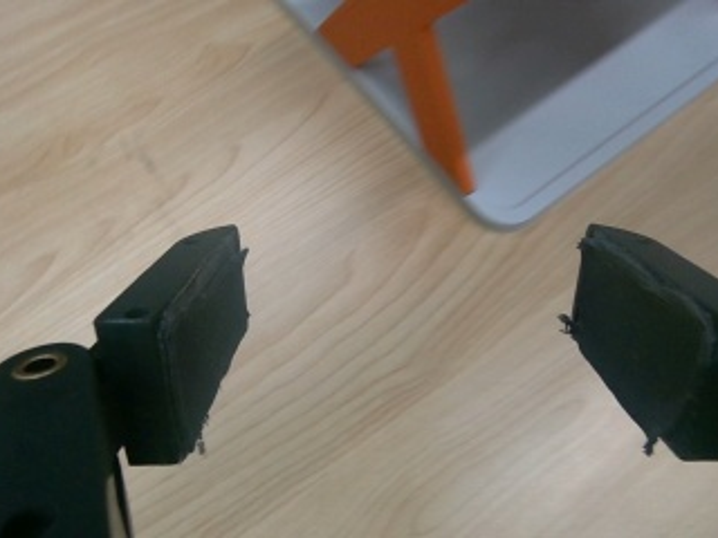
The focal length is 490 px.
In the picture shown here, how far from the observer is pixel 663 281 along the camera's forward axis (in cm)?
7.9

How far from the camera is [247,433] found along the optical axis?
23.9 centimetres

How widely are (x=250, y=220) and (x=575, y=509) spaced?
221 millimetres

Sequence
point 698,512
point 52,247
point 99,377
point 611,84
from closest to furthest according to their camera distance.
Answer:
1. point 99,377
2. point 698,512
3. point 52,247
4. point 611,84

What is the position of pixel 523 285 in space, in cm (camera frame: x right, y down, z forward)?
(9.0, 0.9, 26.1)

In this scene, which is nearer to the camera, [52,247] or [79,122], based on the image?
[52,247]

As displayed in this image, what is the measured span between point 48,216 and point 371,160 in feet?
0.61

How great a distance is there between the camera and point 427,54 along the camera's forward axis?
0.22 metres

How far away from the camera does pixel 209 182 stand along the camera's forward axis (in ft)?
0.93

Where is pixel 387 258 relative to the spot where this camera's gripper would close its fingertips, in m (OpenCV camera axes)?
(0.006, -0.001, 0.160)

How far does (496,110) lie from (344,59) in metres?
0.10

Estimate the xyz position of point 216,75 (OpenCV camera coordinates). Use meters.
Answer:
(-0.090, -0.123, 0.311)

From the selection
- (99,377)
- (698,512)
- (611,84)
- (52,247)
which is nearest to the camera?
(99,377)

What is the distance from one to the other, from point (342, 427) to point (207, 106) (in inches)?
8.13

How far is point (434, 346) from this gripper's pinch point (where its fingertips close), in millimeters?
153

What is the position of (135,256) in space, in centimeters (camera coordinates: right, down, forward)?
(-12.1, -0.7, 27.0)

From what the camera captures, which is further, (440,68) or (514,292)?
(514,292)

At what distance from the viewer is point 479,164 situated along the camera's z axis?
279 mm

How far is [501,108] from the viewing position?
29.1 cm

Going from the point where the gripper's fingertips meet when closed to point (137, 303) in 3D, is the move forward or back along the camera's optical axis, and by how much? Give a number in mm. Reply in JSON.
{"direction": "back", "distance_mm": 32}

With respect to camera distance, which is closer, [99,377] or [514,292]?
[99,377]

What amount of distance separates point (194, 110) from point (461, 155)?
0.544ft

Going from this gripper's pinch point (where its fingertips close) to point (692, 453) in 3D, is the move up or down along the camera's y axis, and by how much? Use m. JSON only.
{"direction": "down", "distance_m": 0.034}

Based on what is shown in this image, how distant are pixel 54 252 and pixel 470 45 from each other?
274 mm

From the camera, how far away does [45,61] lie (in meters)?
0.32

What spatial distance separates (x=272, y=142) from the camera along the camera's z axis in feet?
0.96

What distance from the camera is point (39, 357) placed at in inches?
2.88
